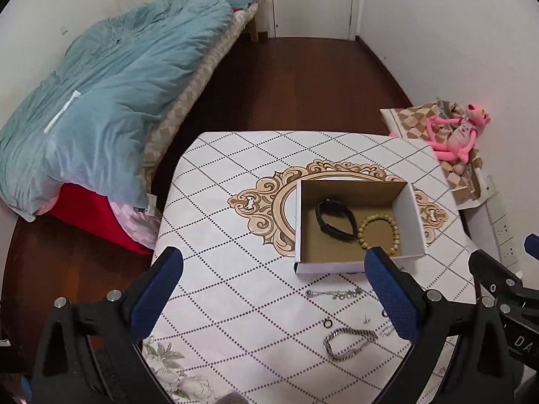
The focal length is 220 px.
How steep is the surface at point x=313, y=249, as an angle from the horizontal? 2 degrees.
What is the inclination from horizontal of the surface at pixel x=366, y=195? 86 degrees.
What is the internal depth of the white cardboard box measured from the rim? 6.8 cm.
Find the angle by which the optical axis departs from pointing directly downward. 30 degrees.
